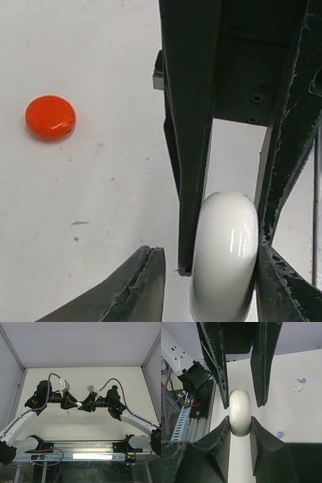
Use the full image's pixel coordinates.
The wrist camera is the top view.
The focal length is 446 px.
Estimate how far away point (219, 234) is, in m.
0.143
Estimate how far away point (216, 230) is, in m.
0.144
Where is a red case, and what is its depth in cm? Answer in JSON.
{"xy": [51, 117], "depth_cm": 44.7}
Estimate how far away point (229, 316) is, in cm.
14.6
